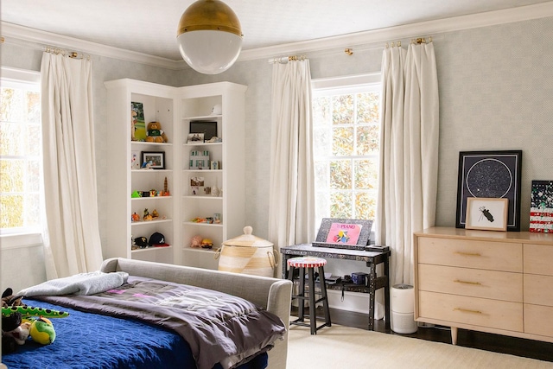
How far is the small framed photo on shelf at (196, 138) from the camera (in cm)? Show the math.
Opposite edges: (187, 137), (204, 138)
Real size ≈ 18.9 cm
Size in pixels = √((204 - 187)² + (138 - 137)²) = 17 px
Focal length ≈ 520 px
Distance = focal length × real size / size in pixels = 520 × 18.9 / 17 = 578.1 cm
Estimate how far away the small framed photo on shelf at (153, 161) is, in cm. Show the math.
Opposite edges: (140, 160), (165, 160)
Real size ≈ 27.1 cm
Size in pixels = 165 - 140 = 25 px
Distance = focal length × real size / size in pixels = 520 × 27.1 / 25 = 563.7 cm
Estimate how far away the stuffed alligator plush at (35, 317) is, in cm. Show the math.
Opposite edges: (1, 314), (69, 314)
Real size ≈ 28.3 cm
Size in pixels = 69 - 1 = 68 px
Distance = focal length × real size / size in pixels = 520 × 28.3 / 68 = 216.4 cm
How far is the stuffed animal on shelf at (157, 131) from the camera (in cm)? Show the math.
Opposite edges: (146, 138), (167, 139)
Real size ≈ 23.5 cm
Size in pixels = √((167 - 146)² + (139 - 138)²) = 21 px
Distance = focal length × real size / size in pixels = 520 × 23.5 / 21 = 581.9 cm
